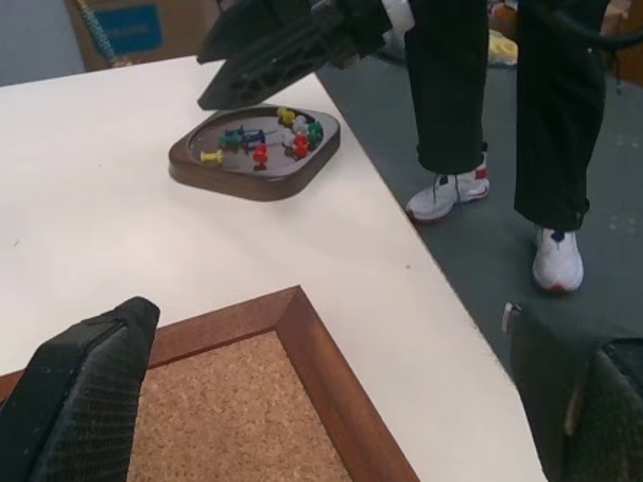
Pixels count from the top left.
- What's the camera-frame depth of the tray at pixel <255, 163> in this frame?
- 33.2 centimeters.
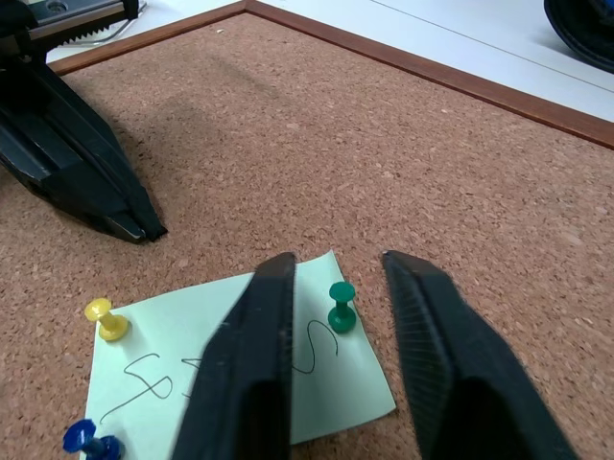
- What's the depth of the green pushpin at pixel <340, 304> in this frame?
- 10.1 centimeters.
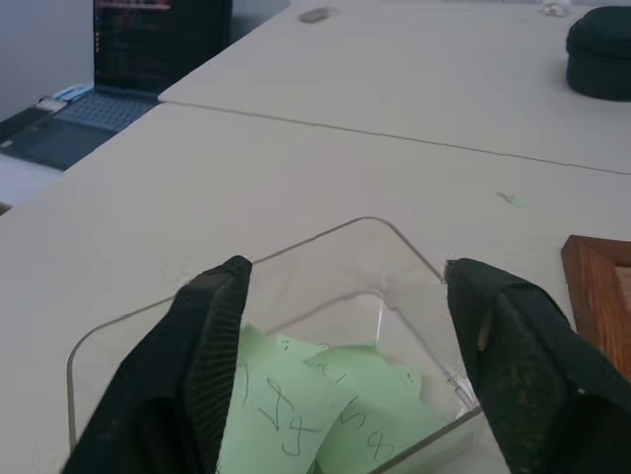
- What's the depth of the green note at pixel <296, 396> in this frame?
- 17.5 centimeters.
